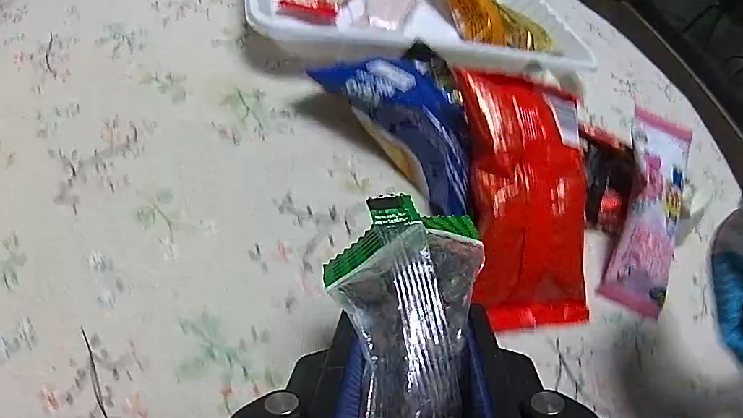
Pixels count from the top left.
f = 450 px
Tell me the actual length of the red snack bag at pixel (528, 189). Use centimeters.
12.0 centimeters.

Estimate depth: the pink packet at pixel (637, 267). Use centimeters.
22.6 centimeters.

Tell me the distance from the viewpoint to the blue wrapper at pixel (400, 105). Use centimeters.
21.2 centimeters.

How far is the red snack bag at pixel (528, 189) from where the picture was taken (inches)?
7.6 inches.

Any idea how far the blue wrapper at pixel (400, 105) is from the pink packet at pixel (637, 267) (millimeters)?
156 millimeters.

